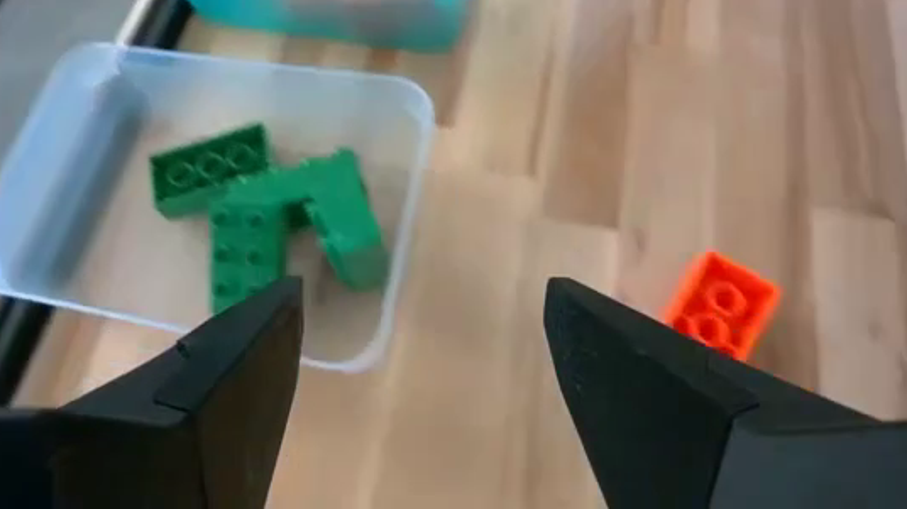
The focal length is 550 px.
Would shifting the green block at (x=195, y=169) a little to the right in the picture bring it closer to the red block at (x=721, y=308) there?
Yes

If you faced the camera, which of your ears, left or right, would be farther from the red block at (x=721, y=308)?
Right

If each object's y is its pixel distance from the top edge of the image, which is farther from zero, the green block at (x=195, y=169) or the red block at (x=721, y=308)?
The red block

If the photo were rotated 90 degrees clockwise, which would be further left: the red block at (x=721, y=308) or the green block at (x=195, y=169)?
The red block

